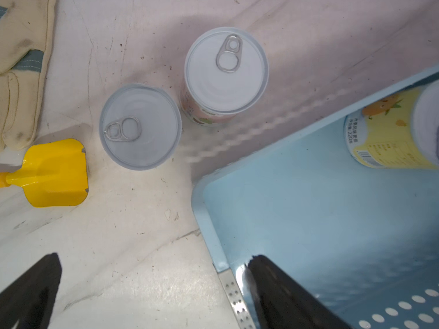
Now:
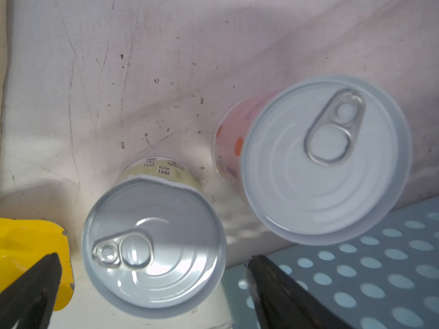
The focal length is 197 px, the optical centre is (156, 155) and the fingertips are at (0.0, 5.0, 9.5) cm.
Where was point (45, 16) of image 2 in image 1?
[76, 25]
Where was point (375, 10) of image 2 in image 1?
[264, 14]
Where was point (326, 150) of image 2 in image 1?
[227, 64]
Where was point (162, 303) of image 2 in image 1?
[148, 163]
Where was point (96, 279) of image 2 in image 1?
[108, 149]
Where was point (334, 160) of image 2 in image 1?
[232, 69]
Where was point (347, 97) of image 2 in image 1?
[232, 37]
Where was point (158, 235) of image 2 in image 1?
[144, 120]
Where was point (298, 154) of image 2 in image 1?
[213, 67]
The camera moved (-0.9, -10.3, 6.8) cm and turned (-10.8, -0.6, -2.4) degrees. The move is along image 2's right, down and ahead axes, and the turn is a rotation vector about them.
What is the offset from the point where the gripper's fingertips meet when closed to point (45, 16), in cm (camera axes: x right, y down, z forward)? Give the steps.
In image 1: (76, 25)
Lens distortion: small, but non-square pixels can throw off triangulation
Depth ≈ 14.4 cm
Right of the camera ≈ -8.1 cm
Down from the camera ≈ -9.5 cm
Offset = (right, down, depth) − fingertips = (-8.1, -9.5, 14.4) − (0.0, 5.0, 9.5) = (-8.1, -14.5, 4.9) cm
Between the fingers? no
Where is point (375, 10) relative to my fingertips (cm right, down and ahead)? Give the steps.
In image 1: (264, 14)
Lens distortion: small
Corrected for the turn = (264, 14) rotated by (10.8, 0.6, 2.4) degrees = (294, -47)
Disparity in x = 294 − 375 = -81 px
Pixels from centre = 294 − 156 = 138 px
Depth = (focal length × move right − pixels from centre × move ahead) ÷ disparity = (197 × (-0.9) − 138 × 6.8) ÷ (-81) = (-177.3 − 938.4) ÷ (-81) = -1115.7 ÷ (-81) = 13.8 cm
Right of the camera ≈ 15.4 cm
Down from the camera ≈ -9.5 cm
Offset = (right, down, depth) − fingertips = (15.4, -9.5, 13.8) − (0.0, 5.0, 9.5) = (15.4, -14.5, 4.3) cm
Between the fingers? no
